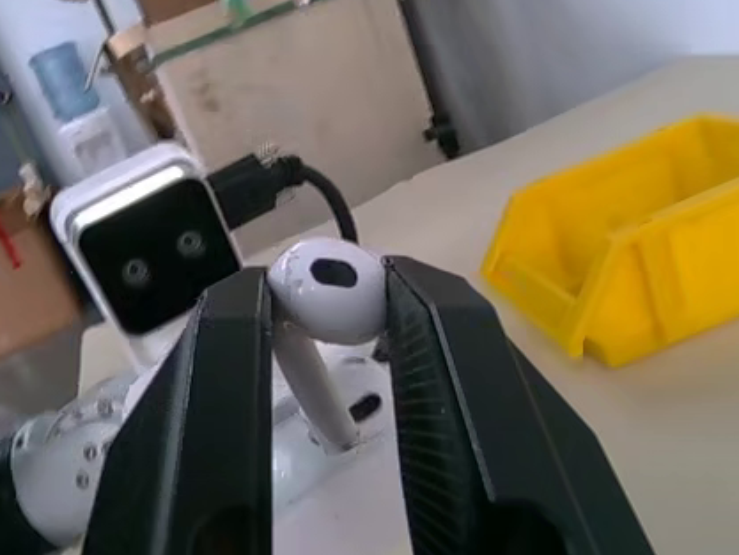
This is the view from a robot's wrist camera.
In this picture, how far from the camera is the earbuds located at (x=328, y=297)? The earbuds located at (x=328, y=297) sits about 97 mm away.
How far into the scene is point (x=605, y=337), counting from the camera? About 387 mm.
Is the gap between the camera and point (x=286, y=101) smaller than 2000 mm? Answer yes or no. yes
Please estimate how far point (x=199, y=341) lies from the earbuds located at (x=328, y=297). 27 mm or so.
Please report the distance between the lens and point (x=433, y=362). Maybe 74 mm.
